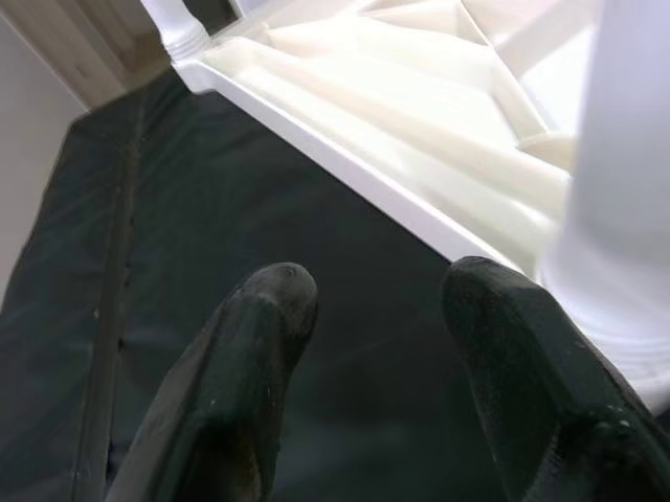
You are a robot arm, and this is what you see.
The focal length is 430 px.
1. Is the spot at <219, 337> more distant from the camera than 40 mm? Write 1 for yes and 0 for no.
1
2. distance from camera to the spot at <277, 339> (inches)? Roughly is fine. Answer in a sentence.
The depth of the spot at <277, 339> is 3 in.
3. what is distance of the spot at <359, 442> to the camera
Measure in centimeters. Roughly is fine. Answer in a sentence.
Looking through the camera, the spot at <359, 442> is about 15 cm away.
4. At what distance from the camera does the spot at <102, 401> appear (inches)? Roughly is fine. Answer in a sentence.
The distance between the lens and the spot at <102, 401> is 9 in.
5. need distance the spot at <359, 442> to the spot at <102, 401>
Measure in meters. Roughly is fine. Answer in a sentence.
A string stretched from the spot at <359, 442> to the spot at <102, 401> would measure 0.15 m.
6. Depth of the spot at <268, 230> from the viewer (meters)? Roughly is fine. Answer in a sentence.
The distance between the lens and the spot at <268, 230> is 0.26 m.
